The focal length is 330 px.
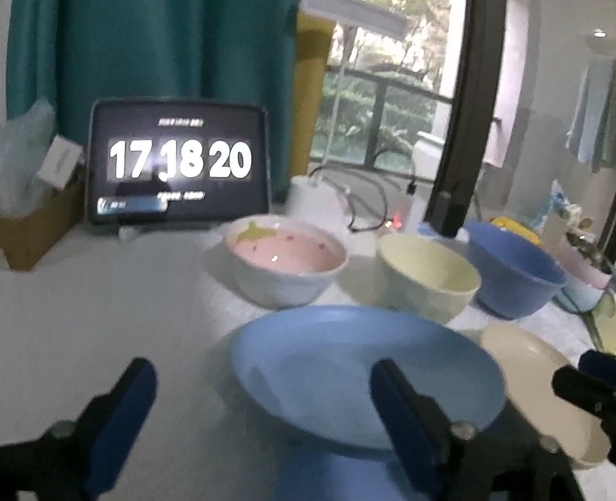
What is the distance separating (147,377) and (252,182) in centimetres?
38.0

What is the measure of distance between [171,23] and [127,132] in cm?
18.3

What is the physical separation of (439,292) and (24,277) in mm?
419

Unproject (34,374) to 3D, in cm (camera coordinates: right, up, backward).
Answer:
(-20.1, -8.9, -16.7)

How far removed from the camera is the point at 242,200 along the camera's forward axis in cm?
44.0

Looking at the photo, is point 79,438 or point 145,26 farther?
point 145,26

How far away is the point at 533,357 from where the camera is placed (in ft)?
1.04

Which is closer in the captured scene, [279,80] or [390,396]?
[390,396]

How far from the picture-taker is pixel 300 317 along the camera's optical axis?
26.9 centimetres

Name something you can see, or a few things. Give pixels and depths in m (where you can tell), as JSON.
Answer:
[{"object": "deep blue plate", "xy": [365, 377]}, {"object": "pink strawberry bowl", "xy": [287, 259], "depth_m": 0.370}, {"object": "cream plate", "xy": [536, 387]}, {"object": "pale green bowl", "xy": [426, 275]}, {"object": "blue bowl", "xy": [512, 267]}]

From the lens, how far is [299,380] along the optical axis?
22.3cm

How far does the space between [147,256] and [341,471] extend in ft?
0.98

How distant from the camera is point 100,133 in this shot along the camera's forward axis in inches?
13.58

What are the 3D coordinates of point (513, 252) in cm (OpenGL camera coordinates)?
(32.4, 0.4, -44.4)

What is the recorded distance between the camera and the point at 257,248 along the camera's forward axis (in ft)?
1.18

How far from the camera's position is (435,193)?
70.3cm

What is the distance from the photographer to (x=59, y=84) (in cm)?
36.9

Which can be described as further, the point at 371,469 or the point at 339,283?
the point at 339,283
